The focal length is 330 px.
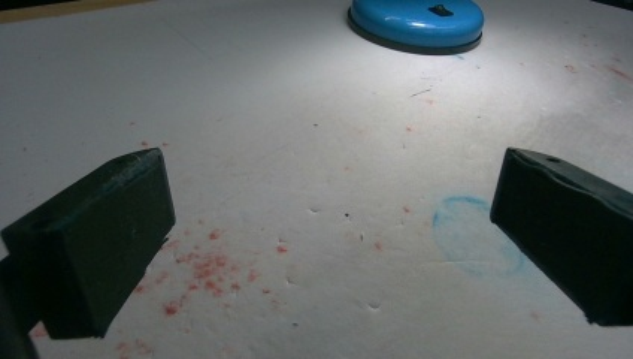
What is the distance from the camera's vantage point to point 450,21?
0.30 meters

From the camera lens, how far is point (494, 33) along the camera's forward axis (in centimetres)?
35.6

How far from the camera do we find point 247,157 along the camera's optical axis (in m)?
0.19

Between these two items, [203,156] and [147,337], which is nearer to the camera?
[147,337]

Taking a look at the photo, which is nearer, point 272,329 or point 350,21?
point 272,329

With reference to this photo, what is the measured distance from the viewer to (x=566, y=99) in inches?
10.53

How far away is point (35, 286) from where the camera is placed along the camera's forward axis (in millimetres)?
51

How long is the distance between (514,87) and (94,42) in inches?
14.36

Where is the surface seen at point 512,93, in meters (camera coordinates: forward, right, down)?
(0.268, 0.163, -0.072)

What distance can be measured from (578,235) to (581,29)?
18.04 inches

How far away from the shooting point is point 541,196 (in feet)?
0.22

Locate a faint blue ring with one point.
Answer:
(474, 243)

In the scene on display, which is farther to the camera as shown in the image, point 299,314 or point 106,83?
point 106,83

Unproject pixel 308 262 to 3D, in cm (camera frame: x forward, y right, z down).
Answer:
(14.8, -0.4, 3.8)

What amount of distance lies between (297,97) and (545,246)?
19.8 cm

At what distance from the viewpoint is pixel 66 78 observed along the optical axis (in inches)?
9.35

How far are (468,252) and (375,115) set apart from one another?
114 mm

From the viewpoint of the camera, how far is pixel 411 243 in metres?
0.16
